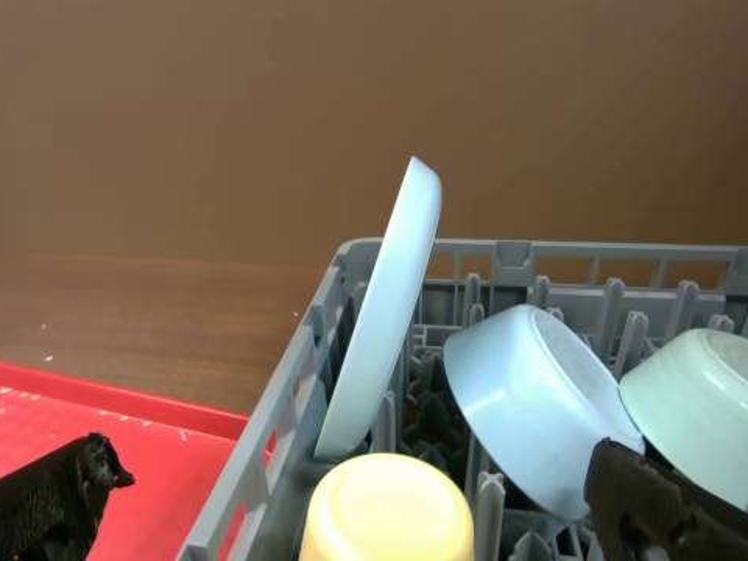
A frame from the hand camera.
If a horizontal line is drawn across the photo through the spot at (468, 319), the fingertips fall below it.
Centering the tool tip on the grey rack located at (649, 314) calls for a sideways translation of 24.8 centimetres to the right.
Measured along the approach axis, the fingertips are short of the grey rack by 29.7 centimetres.
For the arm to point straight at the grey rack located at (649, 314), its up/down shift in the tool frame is 12.8 centimetres down.
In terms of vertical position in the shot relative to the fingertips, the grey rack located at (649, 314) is further up.
